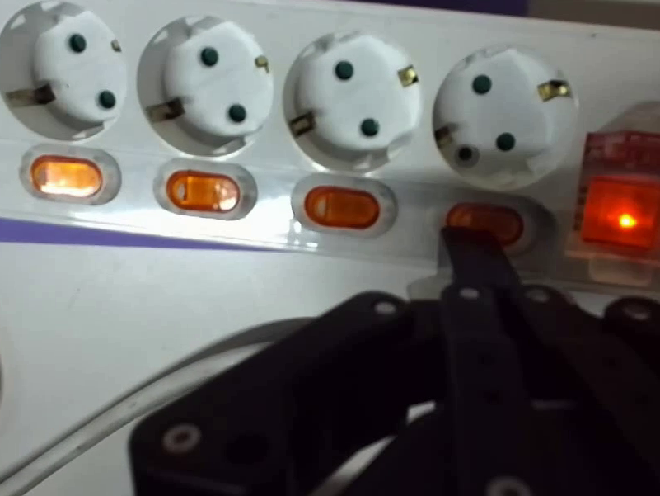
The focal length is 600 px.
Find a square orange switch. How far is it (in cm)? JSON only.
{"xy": [627, 201], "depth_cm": 17.1}
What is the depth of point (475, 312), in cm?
12.1
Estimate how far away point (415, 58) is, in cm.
16.6
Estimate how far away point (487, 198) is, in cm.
17.5
